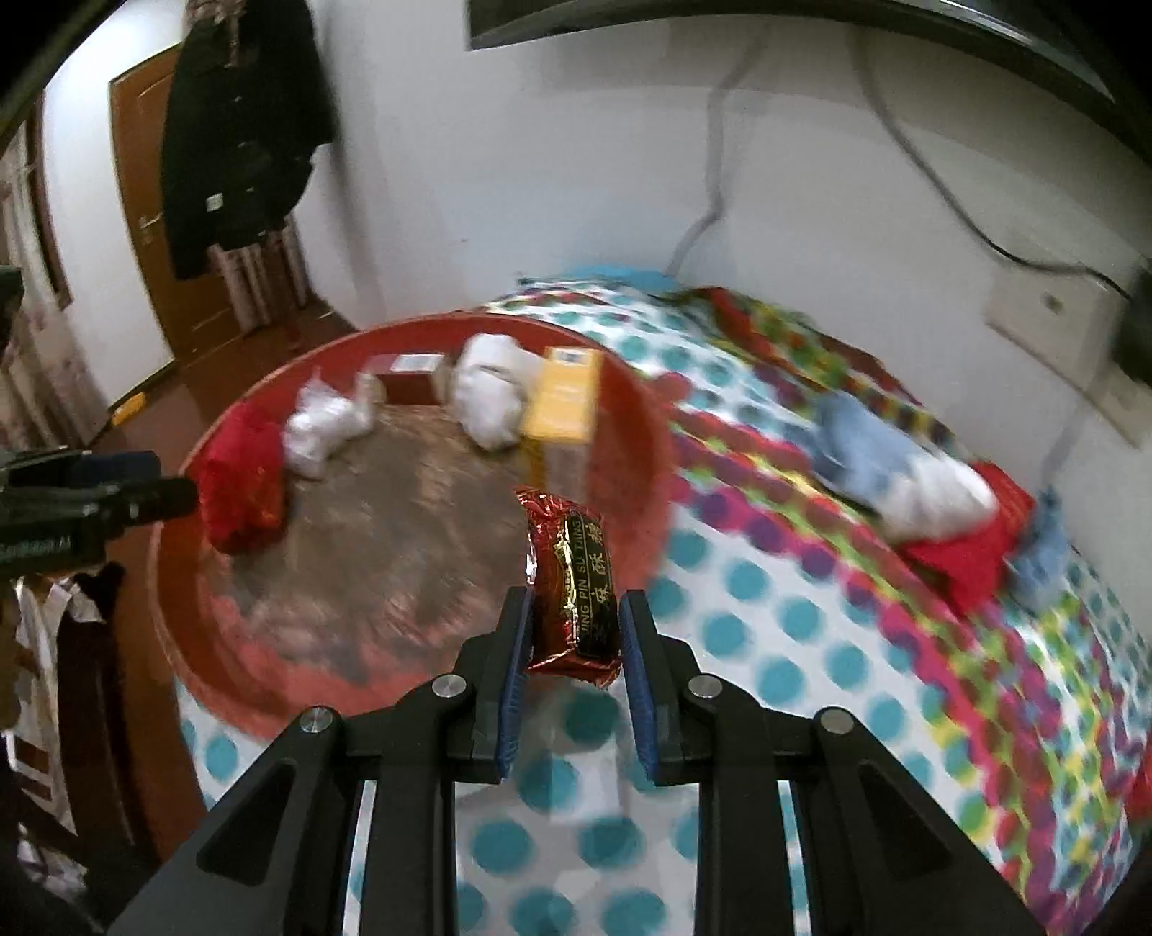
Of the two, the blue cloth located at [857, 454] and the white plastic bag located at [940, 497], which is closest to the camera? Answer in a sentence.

The white plastic bag sits closer.

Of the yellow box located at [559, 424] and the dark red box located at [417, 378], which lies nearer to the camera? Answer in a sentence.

That's the yellow box.

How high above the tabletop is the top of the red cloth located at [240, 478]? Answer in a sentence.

Its top is 6.1 cm up.

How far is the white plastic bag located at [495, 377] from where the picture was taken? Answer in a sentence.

The camera is 26.0 cm from the white plastic bag located at [495, 377].

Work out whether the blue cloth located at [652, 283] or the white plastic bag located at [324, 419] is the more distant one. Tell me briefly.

The blue cloth, by depth.

